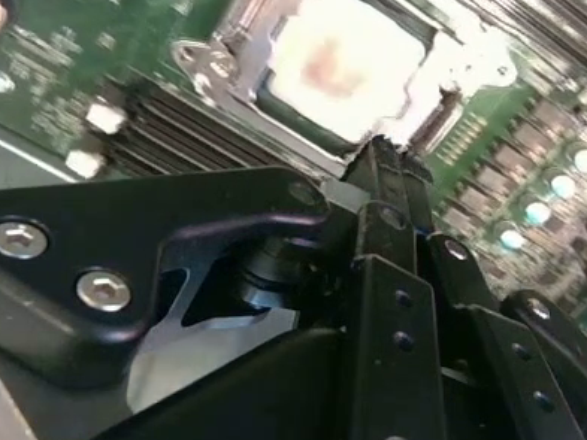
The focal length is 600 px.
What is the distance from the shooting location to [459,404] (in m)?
0.084

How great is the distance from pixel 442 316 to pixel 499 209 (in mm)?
135

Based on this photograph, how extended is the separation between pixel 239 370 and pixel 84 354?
0.018m

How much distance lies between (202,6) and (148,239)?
13.8 cm

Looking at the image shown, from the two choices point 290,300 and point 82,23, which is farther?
point 82,23

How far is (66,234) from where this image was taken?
7.7cm

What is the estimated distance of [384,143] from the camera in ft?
0.532

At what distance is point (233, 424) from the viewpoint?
0.067 metres

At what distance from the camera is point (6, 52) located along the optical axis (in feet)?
0.704

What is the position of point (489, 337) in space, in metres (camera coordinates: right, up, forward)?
(0.031, -0.019, 0.091)

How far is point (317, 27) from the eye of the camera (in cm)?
19.1

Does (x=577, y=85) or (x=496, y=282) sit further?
(x=496, y=282)

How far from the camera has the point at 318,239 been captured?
11.1 cm

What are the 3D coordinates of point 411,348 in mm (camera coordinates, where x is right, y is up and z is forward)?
(16, -18, 81)

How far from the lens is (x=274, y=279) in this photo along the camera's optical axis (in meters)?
0.110

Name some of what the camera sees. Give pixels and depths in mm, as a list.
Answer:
- cover (245, 20): 193 mm
- chip (335, 63): 196 mm

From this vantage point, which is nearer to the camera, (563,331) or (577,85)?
(563,331)
